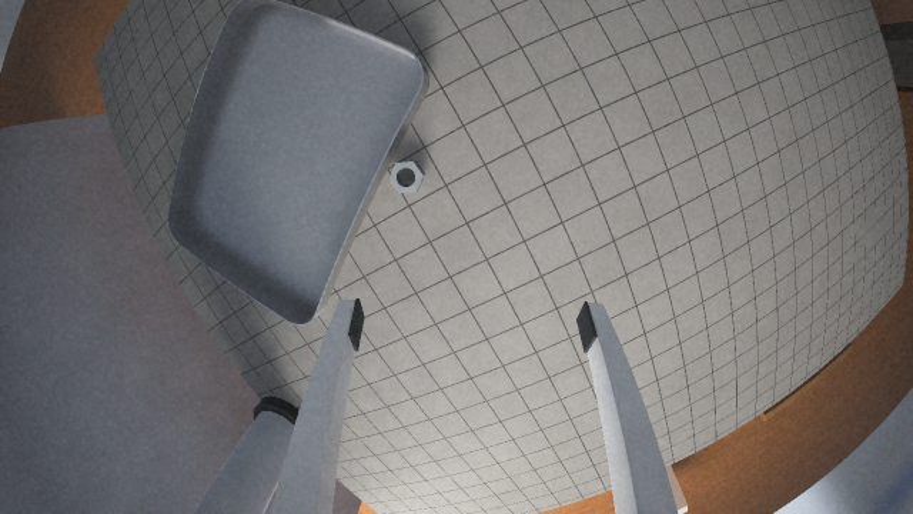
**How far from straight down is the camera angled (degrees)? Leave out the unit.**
20

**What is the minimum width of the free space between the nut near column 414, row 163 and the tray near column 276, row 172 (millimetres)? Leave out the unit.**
7

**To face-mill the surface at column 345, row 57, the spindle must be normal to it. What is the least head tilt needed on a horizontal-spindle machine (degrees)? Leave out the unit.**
90

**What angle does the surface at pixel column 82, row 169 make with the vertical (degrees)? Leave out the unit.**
0

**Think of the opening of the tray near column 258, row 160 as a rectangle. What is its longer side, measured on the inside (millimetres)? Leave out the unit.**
275

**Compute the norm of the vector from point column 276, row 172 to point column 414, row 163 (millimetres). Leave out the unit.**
143

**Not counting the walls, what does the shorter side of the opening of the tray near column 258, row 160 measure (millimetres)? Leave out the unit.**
217

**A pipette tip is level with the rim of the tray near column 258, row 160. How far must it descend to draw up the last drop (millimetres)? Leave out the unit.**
26

